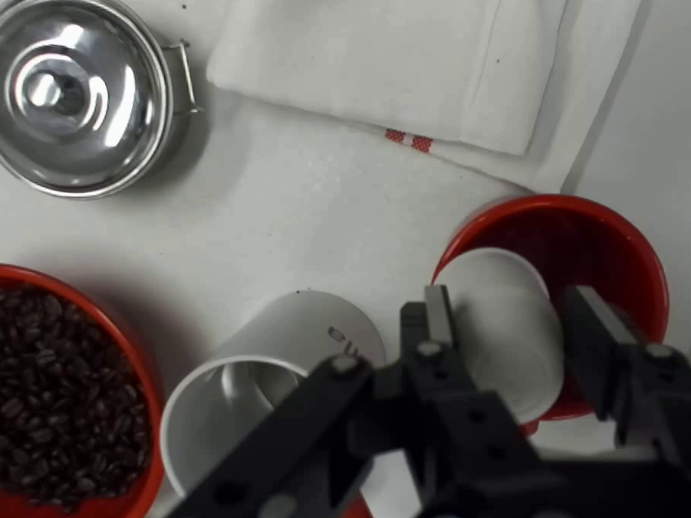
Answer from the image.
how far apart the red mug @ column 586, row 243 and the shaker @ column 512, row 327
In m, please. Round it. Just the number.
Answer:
0.14
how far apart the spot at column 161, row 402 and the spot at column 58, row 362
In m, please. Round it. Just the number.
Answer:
0.08
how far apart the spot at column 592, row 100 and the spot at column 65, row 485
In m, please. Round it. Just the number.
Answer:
0.35
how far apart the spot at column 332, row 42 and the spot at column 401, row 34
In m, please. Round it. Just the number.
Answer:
0.03
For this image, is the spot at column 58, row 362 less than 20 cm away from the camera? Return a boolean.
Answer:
False
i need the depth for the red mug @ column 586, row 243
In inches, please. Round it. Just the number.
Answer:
10
